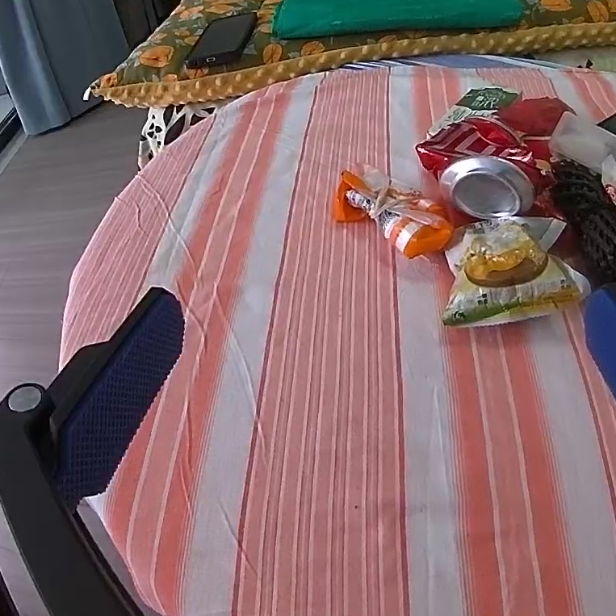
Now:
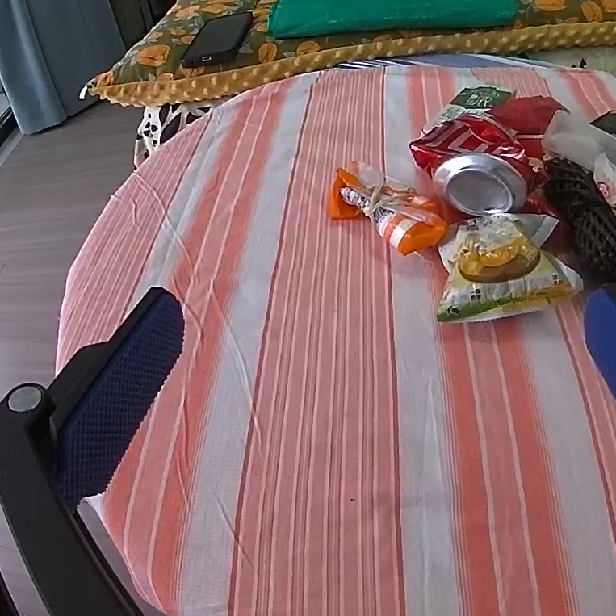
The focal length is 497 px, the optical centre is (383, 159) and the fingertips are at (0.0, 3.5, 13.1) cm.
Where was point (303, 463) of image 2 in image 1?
[308, 470]
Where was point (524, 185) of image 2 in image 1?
[531, 188]
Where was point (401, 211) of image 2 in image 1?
[407, 214]
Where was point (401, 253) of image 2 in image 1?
[407, 256]
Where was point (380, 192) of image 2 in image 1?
[386, 195]
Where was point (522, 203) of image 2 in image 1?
[529, 206]
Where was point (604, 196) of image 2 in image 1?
[611, 199]
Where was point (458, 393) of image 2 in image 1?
[464, 399]
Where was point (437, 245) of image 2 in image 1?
[443, 249]
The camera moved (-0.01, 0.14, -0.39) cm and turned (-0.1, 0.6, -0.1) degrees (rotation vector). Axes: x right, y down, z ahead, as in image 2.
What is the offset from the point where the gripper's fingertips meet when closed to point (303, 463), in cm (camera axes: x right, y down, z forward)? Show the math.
Match in image 1: (308, 470)
Lens distortion: too large to triangulate
Depth ≈ 22.8 cm
Right of the camera ≈ -4.3 cm
Down from the camera ≈ 16.3 cm
Offset = (right, down, depth) - fingertips = (-4.3, 16.3, 22.8) - (0.0, 3.5, 13.1) = (-4.3, 12.8, 9.7) cm
Between the fingers? no
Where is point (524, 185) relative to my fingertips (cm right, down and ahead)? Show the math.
Match in image 1: (531, 188)
Lens distortion: small
Without the rotation = (531, 188) rotated by (0.1, -0.6, 0.1) degrees = (525, 187)
Disparity in y = 187 - 185 = 2 px, too small to triangulate
Depth ≈ 32.1 cm
Right of the camera ≈ 9.4 cm
Down from the camera ≈ 1.7 cm
Offset = (right, down, depth) - fingertips = (9.4, 1.7, 32.1) - (0.0, 3.5, 13.1) = (9.4, -1.8, 19.0) cm
Between the fingers? no
